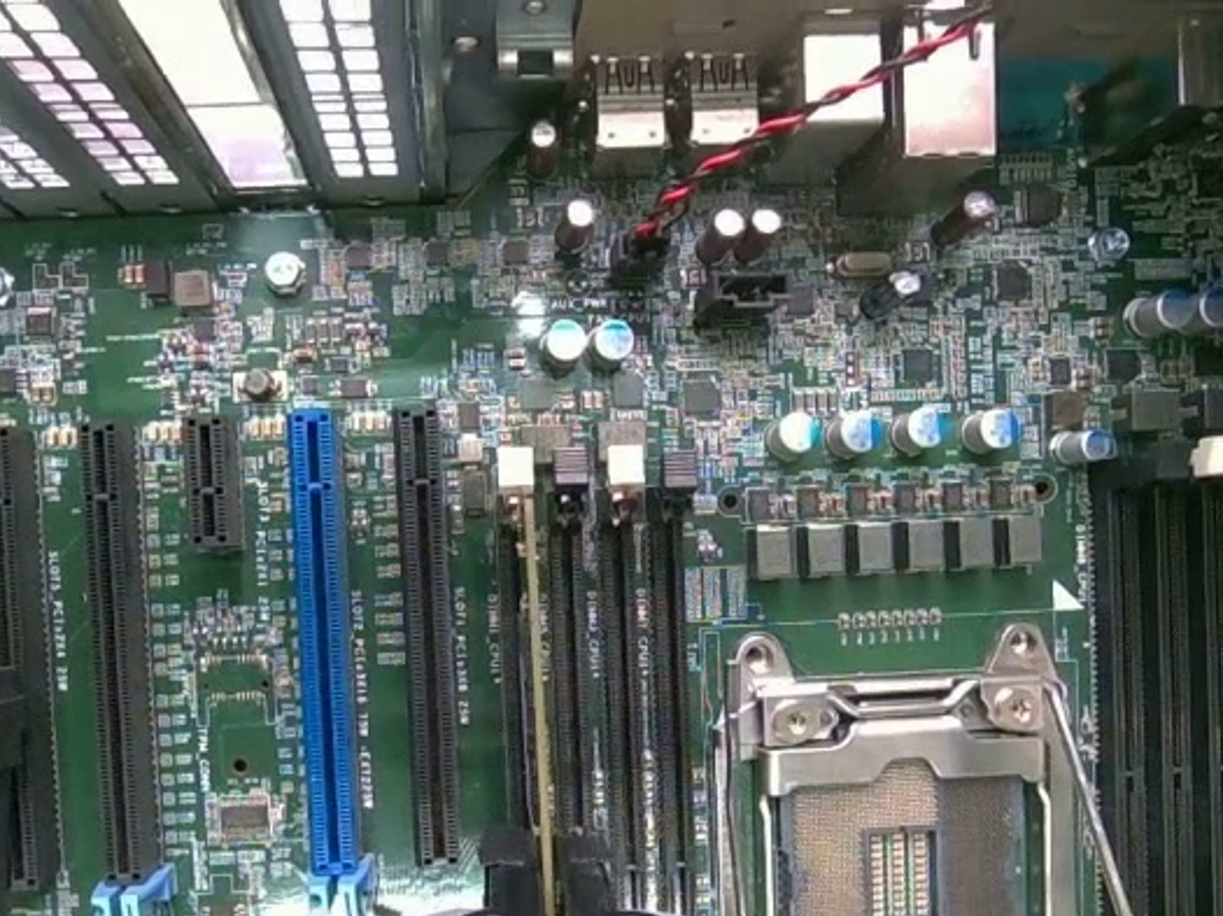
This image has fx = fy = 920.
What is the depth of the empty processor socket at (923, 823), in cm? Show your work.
Real span ≈ 6.7 cm
Opposite edges: (763, 828), (1075, 820)
Span in pixels = sqrt((1075 - 763)^2 + (828 - 820)^2) = 312 px
Distance from the camera = focal length * real span / span in pixels = 920 * 6.7 / 312 = 19.8 cm
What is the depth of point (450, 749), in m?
0.186
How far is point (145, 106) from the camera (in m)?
0.143
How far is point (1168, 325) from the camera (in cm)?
18.5
